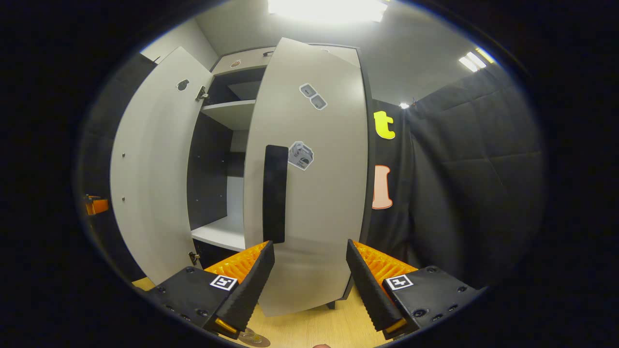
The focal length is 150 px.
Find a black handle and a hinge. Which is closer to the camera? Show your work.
Black handle: pixel (274, 193), depth ≈ 29.7 cm
Hinge: pixel (200, 93), depth ≈ 33.7 cm
Compare the depths: 29.7 < 33.7
Answer: black handle
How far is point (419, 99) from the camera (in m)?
0.886
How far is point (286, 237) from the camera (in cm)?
32.0
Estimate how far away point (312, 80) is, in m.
0.330
